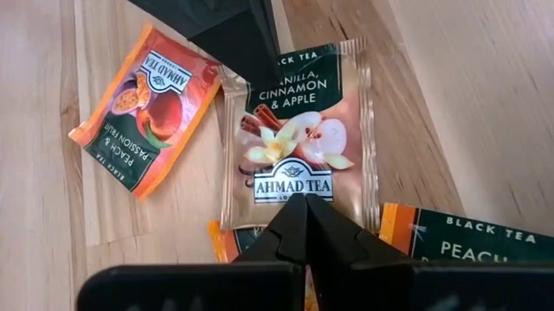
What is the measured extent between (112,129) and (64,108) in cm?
4.5

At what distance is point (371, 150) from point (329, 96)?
0.028 meters

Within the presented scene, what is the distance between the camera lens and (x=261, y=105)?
0.124 meters

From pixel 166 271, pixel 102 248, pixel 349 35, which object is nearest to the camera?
pixel 166 271

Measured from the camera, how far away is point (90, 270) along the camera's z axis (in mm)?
142

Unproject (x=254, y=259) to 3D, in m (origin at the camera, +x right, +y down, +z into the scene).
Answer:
(-0.006, 0.022, 0.059)

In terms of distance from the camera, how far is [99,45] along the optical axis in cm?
16.5

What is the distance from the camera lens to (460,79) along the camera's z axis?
0.341ft

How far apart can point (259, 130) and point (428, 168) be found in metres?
0.068

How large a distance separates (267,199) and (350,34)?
7.9cm

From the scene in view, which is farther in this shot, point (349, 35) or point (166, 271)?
point (349, 35)

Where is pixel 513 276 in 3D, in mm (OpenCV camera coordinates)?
(29, 15, 35)

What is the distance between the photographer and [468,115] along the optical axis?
101 millimetres

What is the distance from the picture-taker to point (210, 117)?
134 mm

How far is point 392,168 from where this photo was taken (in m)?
0.106

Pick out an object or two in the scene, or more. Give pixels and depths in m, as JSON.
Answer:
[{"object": "orange sachet", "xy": [143, 108], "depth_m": 0.144}]

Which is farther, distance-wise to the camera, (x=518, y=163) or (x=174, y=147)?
(x=174, y=147)

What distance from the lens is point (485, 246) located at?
0.087 m
